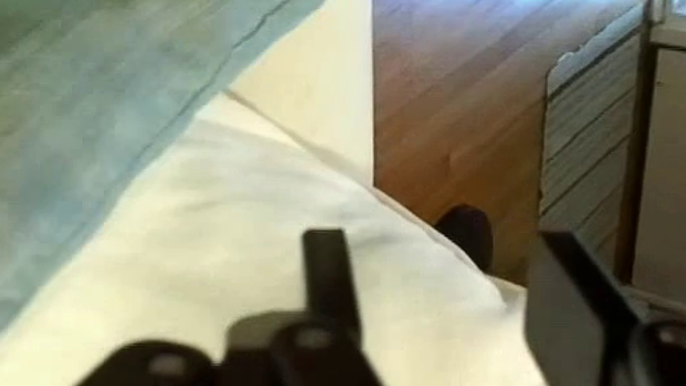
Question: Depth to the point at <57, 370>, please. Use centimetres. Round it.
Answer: 33 cm from the camera.

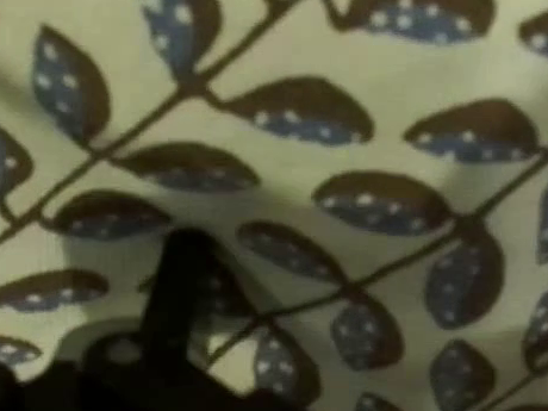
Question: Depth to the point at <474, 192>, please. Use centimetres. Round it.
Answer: 12 cm from the camera.

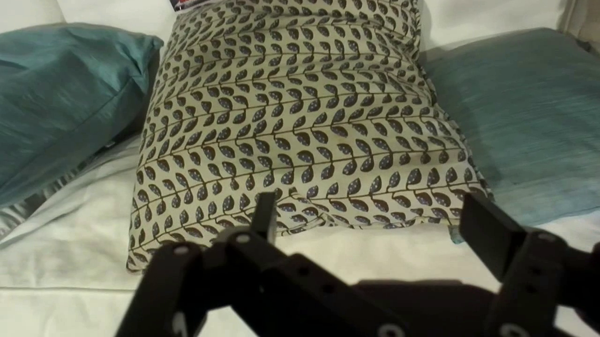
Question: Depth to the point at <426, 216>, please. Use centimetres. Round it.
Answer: 37 cm from the camera.

